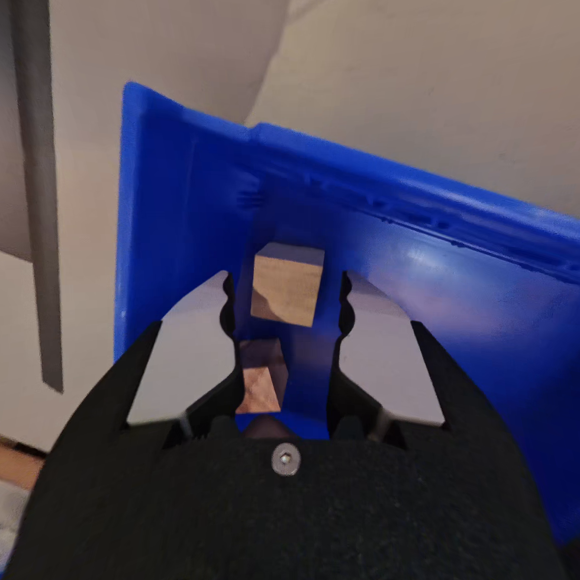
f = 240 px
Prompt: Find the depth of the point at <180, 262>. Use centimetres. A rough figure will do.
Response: 10 cm

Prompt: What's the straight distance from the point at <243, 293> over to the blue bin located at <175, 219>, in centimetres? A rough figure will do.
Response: 10 cm

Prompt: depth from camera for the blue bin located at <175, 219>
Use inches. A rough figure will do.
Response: 4 in

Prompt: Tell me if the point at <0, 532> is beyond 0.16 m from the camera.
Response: yes

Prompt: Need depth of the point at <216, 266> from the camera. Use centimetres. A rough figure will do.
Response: 14 cm

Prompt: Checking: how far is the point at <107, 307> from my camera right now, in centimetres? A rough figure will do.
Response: 22 cm

